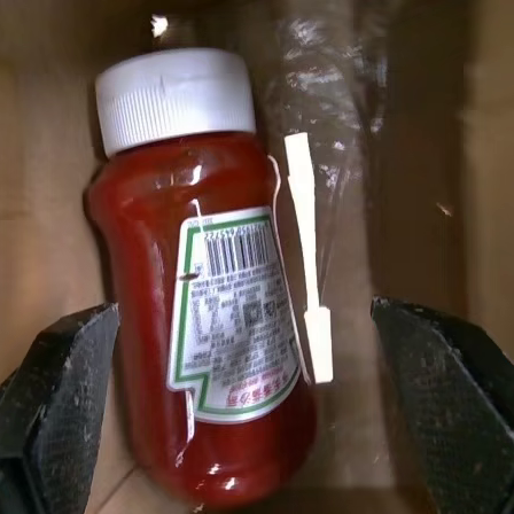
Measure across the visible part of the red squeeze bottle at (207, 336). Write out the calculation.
Real size ≈ 13.0 cm
Edge pixels: (157, 52), (238, 504)
Apparent size = √((238 − 157)² + (504 − 52)²) = 459 px
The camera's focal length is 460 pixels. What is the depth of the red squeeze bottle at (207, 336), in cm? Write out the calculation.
Depth = focal length × real size / apparent size = 460 × 13.0 / 459 = 13.0 cm
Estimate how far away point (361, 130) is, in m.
0.149
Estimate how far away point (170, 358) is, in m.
0.127
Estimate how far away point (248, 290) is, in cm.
12.9
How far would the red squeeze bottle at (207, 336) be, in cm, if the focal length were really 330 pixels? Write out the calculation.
Depth = focal length × real size / apparent size = 330 × 13.0 / 459 = 9.3 cm
